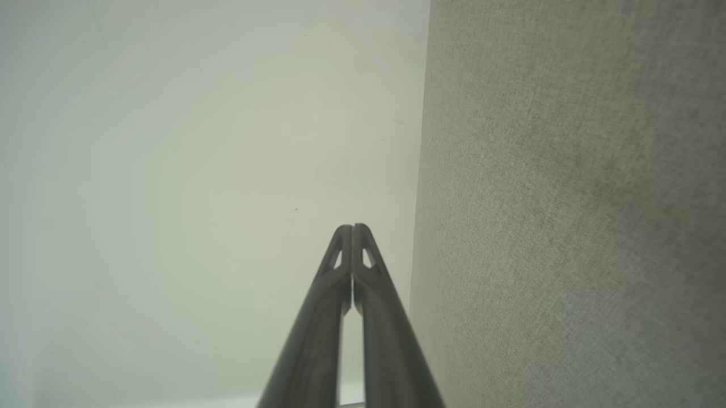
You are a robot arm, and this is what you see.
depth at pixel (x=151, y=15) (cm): 33.1
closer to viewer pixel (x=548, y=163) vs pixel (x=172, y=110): pixel (x=548, y=163)
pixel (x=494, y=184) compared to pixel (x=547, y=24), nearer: pixel (x=547, y=24)
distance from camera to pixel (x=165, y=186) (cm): 42.0
